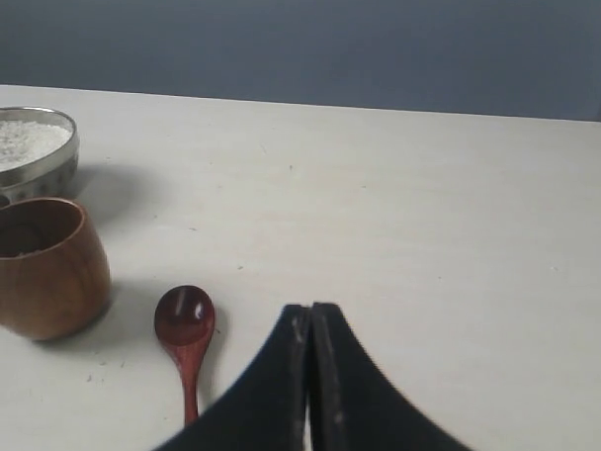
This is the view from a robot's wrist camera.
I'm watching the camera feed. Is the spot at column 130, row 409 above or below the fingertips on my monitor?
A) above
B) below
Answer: B)
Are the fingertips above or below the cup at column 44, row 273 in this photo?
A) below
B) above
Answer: A)
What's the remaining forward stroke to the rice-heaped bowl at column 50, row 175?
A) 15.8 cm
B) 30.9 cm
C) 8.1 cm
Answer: B)
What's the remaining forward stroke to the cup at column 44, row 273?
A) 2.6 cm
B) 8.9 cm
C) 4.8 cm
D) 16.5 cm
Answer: D)
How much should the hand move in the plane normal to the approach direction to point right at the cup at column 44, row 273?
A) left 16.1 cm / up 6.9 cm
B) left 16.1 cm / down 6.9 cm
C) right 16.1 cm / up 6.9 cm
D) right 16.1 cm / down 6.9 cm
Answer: B)
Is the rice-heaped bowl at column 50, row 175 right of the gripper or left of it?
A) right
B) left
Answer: B)
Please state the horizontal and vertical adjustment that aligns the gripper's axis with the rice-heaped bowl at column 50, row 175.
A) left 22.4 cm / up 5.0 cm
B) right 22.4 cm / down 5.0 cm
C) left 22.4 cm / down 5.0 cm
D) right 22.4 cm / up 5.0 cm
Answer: C)
